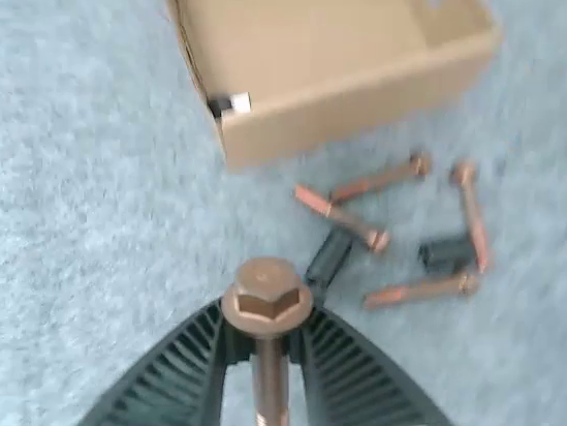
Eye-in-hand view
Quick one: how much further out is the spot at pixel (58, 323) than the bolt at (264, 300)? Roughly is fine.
0.18 metres.
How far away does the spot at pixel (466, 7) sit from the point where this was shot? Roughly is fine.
0.32 metres.
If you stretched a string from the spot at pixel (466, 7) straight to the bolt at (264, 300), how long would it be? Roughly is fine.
0.29 metres.
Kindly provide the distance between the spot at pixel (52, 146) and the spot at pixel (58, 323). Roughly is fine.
0.13 metres.
